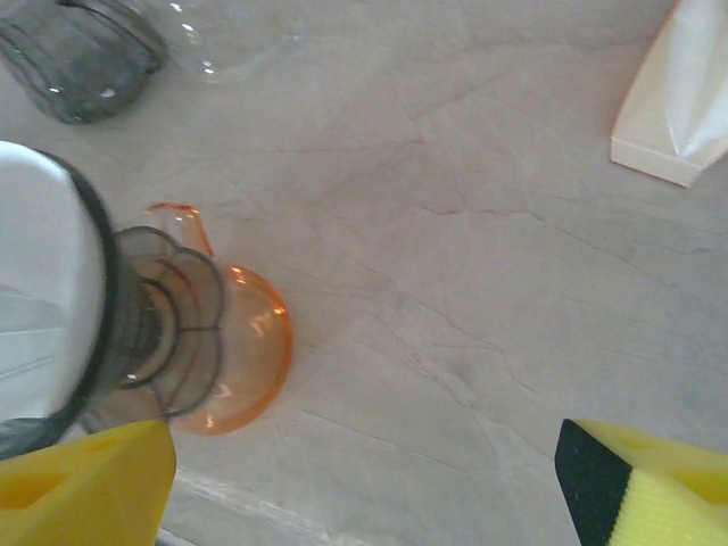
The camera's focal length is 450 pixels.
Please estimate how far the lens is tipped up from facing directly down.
17 deg
